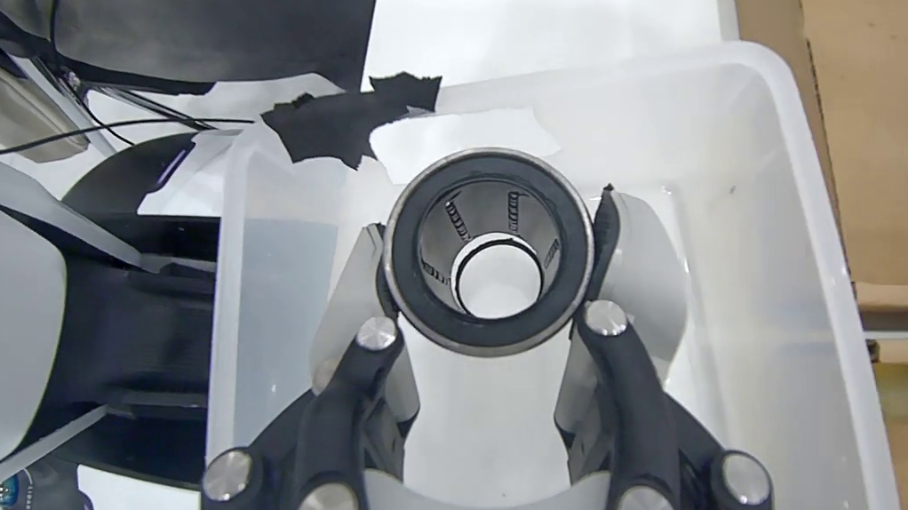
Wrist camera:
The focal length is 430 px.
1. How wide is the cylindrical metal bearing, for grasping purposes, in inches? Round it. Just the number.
2
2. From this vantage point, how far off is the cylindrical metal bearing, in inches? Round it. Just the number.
4
